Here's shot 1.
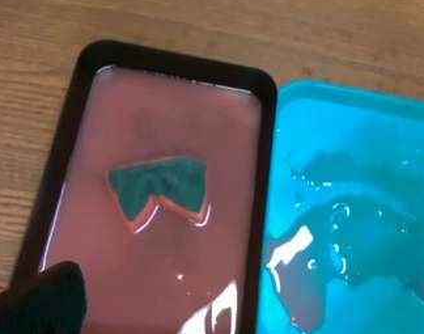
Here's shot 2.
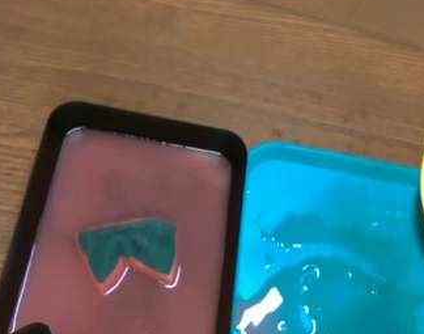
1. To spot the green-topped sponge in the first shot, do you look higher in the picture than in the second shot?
yes
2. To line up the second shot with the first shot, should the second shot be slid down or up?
up
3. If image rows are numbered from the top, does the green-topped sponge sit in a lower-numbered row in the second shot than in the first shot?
no
